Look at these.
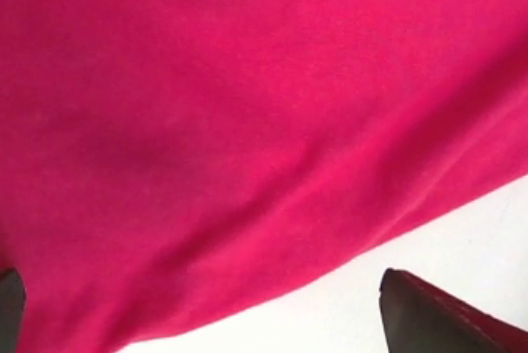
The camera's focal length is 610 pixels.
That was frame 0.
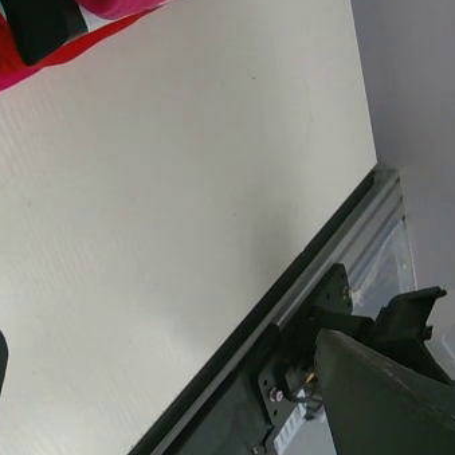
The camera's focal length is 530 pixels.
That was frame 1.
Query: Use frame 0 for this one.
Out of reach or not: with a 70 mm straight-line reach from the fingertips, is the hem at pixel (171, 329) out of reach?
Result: no
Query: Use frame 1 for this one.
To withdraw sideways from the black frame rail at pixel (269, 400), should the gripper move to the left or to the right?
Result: left
